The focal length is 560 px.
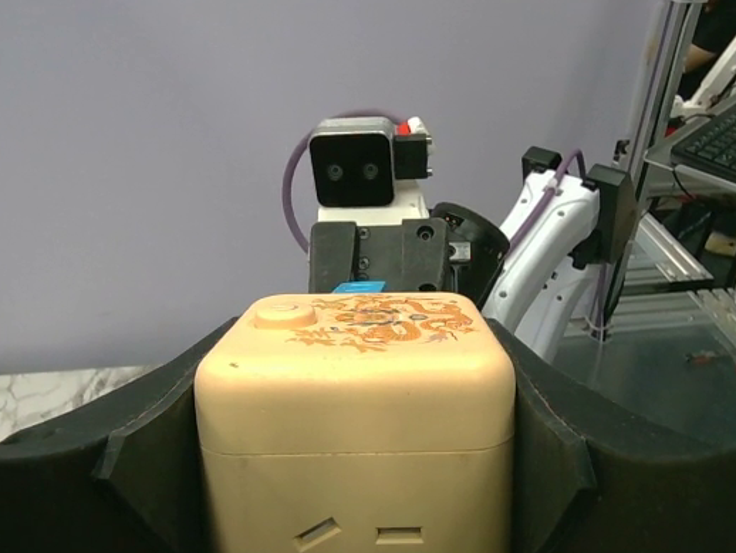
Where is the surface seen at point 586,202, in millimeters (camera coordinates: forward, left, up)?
(462, -185, 63)

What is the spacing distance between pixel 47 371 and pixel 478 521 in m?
0.947

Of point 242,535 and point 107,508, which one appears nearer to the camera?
point 107,508

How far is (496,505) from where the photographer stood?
94 mm

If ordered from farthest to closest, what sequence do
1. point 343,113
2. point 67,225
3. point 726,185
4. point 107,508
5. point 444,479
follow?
point 67,225
point 343,113
point 726,185
point 444,479
point 107,508

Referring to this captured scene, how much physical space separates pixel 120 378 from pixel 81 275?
0.168m

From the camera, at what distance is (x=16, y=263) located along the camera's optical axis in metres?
0.802

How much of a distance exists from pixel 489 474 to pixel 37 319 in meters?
0.931

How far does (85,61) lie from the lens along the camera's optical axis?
63.9 centimetres

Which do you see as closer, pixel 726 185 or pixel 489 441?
pixel 489 441

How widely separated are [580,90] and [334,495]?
72.3 centimetres

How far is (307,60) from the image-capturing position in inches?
25.79

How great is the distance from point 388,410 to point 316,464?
0.015 m

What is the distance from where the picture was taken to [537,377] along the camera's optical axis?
0.328 ft

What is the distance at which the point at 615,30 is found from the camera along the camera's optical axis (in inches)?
25.72

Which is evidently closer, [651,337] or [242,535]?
[242,535]

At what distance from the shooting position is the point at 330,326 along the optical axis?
0.109 m

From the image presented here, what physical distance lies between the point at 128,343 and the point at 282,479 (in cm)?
89.2

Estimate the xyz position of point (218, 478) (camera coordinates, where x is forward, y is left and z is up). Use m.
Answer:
(0.094, 0.025, -0.033)

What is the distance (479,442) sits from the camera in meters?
0.091

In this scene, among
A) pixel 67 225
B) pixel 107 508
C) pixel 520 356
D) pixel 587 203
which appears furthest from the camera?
pixel 67 225

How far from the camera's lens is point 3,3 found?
1.957 ft

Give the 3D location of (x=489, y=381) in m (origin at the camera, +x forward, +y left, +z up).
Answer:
(0.091, -0.020, -0.017)
